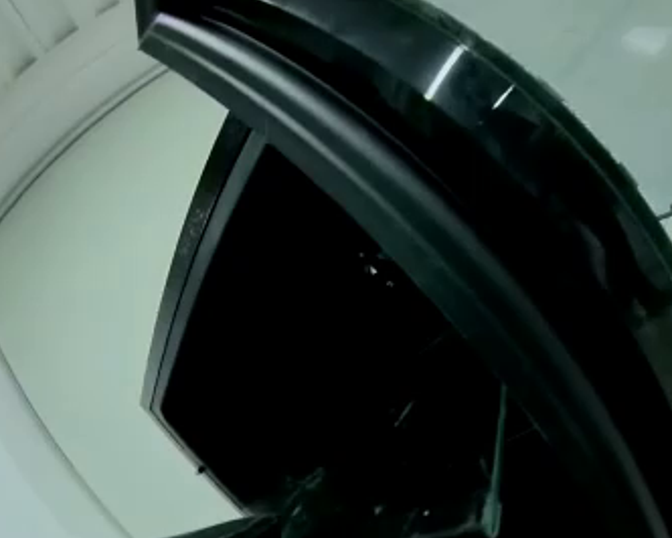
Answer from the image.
Q: In three-dimensional space, how far apart are the surface at x=86, y=227 and the surface at x=152, y=387 in millimetres? A rough figure will do.
A: Approximately 1189 mm
Q: Looking at this photo, what's the depth of the surface at x=207, y=496 in millimetres? A rough figure will do.
A: Approximately 760 mm
Q: From this vantage point, how far off is the surface at x=134, y=203 in millimetres? A rough figure will do.
A: Approximately 1119 mm
Q: For the surface at x=152, y=387 and the surface at x=94, y=318, which is farther from the camera?
A: The surface at x=94, y=318
Q: What's the z-distance of the surface at x=86, y=227 from the camera in millimetres? A rough figure will do.
A: Approximately 1081 mm
Q: What is the Euclidean distance between the surface at x=158, y=225 and the surface at x=94, y=318 in millimetres? A rough figure will do.
A: Approximately 408 mm
Q: Estimate the distance between the camera and the surface at x=158, y=225. (in millimetres) A rough figure will do.
A: Approximately 1086 mm
Q: the surface at x=102, y=172 further than 700 mm from cam
(Y/N)
A: Y
